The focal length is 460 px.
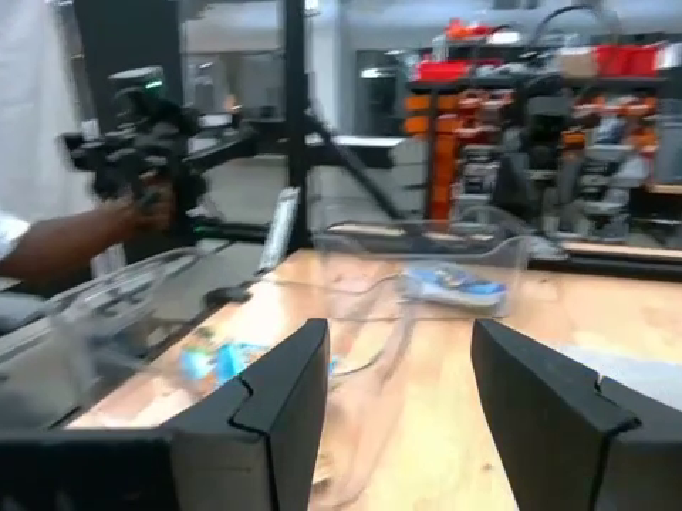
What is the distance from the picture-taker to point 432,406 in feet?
1.27

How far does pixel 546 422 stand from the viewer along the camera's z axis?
7.1cm

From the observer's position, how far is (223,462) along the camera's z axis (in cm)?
4.3

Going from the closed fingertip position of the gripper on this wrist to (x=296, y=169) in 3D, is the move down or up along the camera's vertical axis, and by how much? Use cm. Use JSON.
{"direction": "up", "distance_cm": 16.5}

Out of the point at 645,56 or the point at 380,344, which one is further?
the point at 645,56

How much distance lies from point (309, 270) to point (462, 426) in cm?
40.0

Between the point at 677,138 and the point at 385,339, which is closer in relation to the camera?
the point at 385,339

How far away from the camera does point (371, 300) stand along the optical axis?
600 mm

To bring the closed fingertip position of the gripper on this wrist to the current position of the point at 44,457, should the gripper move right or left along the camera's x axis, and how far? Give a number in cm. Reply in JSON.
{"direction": "left", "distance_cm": 3.7}

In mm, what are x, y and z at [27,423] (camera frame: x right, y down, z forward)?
(-243, 131, 361)

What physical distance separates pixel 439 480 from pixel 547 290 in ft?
1.44

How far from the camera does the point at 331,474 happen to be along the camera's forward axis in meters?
0.31

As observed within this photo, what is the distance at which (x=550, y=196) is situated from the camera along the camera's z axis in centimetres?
54.8

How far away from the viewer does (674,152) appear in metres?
1.94

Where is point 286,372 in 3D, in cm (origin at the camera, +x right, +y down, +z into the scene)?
(-0.9, 1.9, 7.5)

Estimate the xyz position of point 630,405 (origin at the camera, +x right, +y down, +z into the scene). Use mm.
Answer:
(41, 21, 63)

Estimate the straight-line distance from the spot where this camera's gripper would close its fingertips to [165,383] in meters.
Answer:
0.35

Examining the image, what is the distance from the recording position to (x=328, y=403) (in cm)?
38.8

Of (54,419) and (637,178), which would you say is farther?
(637,178)

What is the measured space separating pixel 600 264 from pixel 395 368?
46.7 centimetres

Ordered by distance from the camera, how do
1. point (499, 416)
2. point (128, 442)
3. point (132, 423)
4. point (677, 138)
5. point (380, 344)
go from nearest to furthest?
point (128, 442) → point (499, 416) → point (132, 423) → point (380, 344) → point (677, 138)

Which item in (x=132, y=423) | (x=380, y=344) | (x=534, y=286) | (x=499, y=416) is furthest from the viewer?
(x=534, y=286)

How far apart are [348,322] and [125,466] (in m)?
0.51

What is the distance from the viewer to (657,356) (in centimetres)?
48.2

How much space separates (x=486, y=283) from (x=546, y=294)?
5.25 inches

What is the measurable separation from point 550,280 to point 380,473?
50.6 centimetres

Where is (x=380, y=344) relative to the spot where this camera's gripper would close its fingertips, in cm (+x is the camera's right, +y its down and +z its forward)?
(2.8, 7.6, 38.2)
